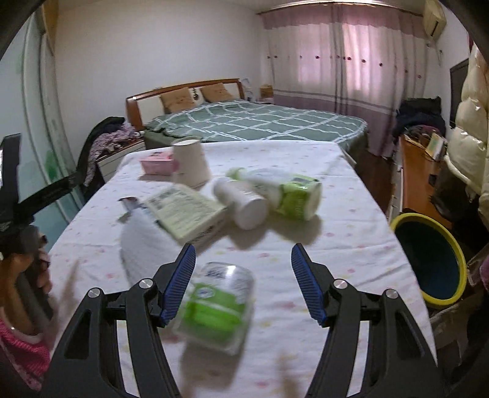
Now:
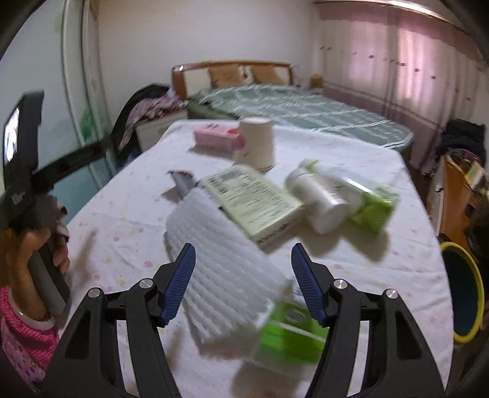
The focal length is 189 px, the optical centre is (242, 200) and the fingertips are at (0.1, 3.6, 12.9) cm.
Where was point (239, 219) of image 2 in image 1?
[170, 227]
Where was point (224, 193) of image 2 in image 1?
[160, 209]
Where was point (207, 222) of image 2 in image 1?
[144, 233]
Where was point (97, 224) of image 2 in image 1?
[69, 252]
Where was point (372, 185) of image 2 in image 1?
[291, 177]
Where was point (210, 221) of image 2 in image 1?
[147, 232]
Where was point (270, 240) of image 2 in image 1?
[201, 241]
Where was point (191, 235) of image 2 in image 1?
[137, 246]
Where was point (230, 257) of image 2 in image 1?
[162, 257]
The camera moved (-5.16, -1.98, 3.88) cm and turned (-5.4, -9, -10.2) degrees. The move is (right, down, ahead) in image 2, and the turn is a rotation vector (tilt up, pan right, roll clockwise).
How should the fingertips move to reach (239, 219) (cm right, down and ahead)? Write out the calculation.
Match in image 1: (170, 227)
Lens distortion: too large to triangulate
Estimated depth ≈ 18.9 cm
Right of the camera = (x - centre x) · depth / focal length = (239 - 242) · 18.9 / 189 = -0.3 cm
Down from the camera = (y - centre y) · depth / focal length = (219 - 200) · 18.9 / 189 = 1.9 cm
From the fingertips = (right, down, depth) - fingertips = (-0.3, 1.9, 18.9) - (0.1, 3.6, 12.9) = (-0.4, -1.7, 6.0) cm
If I closed now, would that point be between the fingertips? no
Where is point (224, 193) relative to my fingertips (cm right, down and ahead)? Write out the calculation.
Match in image 1: (160, 209)
Lens distortion: too large to triangulate
Estimated depth ≈ 22.0 cm
Right of the camera = (x - centre x) · depth / focal length = (224 - 242) · 22.0 / 189 = -2.1 cm
Down from the camera = (y - centre y) · depth / focal length = (193 - 200) · 22.0 / 189 = -0.8 cm
From the fingertips = (right, down, depth) - fingertips = (-2.1, -0.8, 22.0) - (0.1, 3.6, 12.9) = (-2.2, -4.4, 9.1) cm
If I closed now, would that point be between the fingertips? no
